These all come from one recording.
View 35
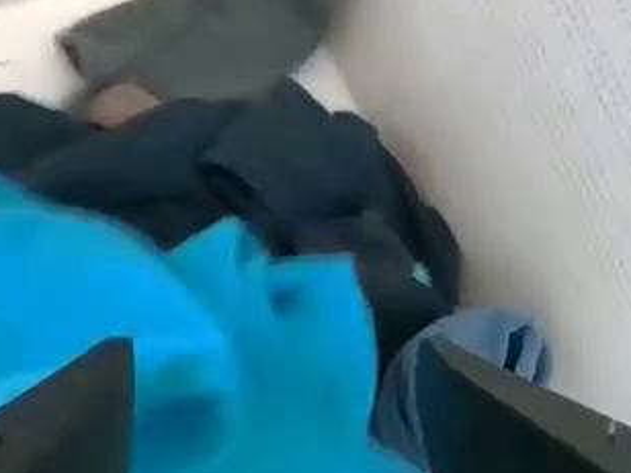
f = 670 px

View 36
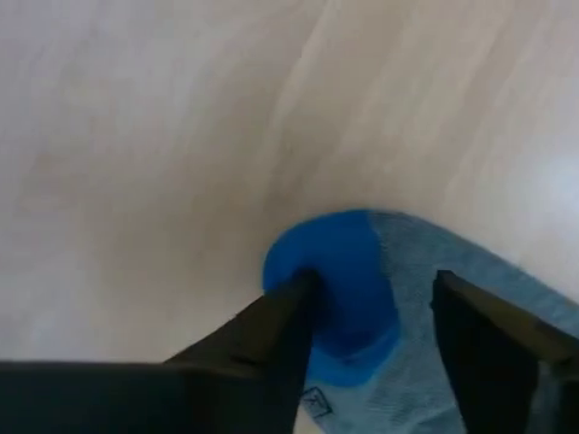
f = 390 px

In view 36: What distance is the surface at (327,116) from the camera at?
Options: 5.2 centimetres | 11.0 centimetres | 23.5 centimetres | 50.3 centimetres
11.0 centimetres
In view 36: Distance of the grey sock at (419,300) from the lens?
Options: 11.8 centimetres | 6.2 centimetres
11.8 centimetres
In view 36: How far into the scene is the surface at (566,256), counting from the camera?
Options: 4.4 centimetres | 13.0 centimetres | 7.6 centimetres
13.0 centimetres
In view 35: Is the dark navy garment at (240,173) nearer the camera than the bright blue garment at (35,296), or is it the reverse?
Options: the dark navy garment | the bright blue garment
the bright blue garment
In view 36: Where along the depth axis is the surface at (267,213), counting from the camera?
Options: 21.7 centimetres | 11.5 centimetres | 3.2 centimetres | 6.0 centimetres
11.5 centimetres
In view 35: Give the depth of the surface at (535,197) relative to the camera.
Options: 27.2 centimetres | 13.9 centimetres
27.2 centimetres
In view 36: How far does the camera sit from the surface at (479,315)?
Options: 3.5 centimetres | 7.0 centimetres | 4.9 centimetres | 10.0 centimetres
7.0 centimetres
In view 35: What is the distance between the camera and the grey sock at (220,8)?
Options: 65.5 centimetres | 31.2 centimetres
31.2 centimetres
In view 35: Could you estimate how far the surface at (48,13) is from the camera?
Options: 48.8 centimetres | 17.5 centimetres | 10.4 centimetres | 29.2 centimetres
29.2 centimetres
